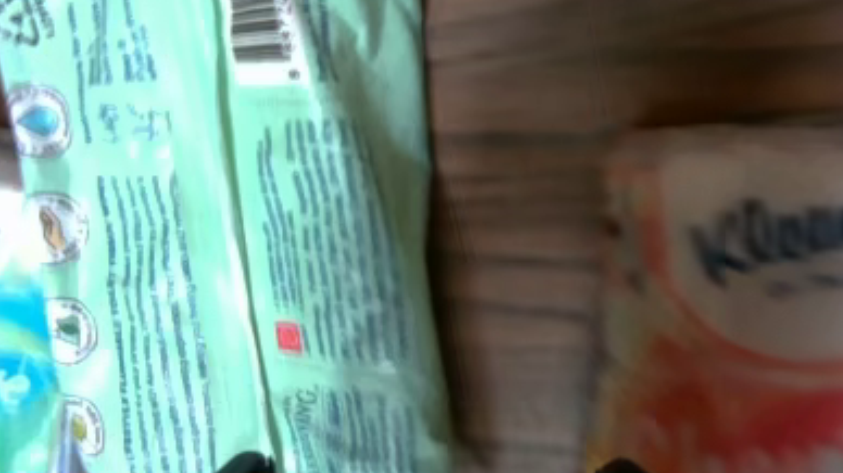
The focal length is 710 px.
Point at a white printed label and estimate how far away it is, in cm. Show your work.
Location: (835, 246)
Opposite edges: (835, 150), (835, 359)
Size in the image = 359 - 150 = 209 px
True size: about 2.6 cm
Distance = focal length * true size / size in the image = 710 * 2.6 / 209 = 8.8 cm
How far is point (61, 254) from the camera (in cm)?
12.3
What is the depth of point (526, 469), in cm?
14.0
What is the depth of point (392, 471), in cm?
12.2
